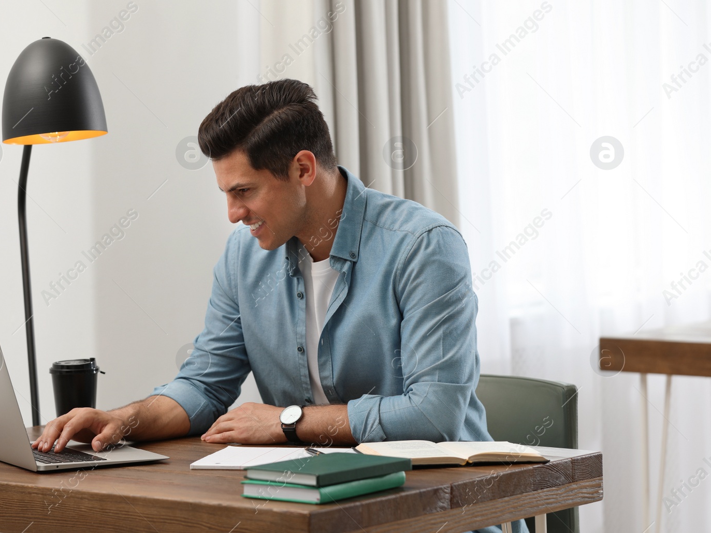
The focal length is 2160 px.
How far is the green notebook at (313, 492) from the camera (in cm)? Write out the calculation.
Endpoints: (242, 492), (403, 484)
Physical span ≈ 26.5 cm
Span in the image = √((403 - 242)² + (492 - 484)²) = 161 px
Depth = focal length × physical span / span in the image = 2160 × 26.5 / 161 = 355.5 cm
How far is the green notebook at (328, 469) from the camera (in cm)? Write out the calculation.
Endpoints: (246, 475), (411, 465)
Physical span ≈ 27.2 cm
Span in the image = √((411 - 246)² + (475 - 465)²) = 165 px
Depth = focal length × physical span / span in the image = 2160 × 27.2 / 165 = 356.1 cm
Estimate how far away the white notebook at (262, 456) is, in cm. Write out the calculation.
Endpoints: (189, 467), (354, 451)
Physical span ≈ 29.0 cm
Span in the image = √((354 - 189)² + (467 - 451)²) = 166 px
Depth = focal length × physical span / span in the image = 2160 × 29.0 / 166 = 377.3 cm
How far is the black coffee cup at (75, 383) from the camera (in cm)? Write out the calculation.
Endpoints: (59, 360), (59, 416)
Physical span ≈ 11.0 cm
Span in the image = 416 - 360 = 56 px
Depth = focal length × physical span / span in the image = 2160 × 11.0 / 56 = 424.3 cm
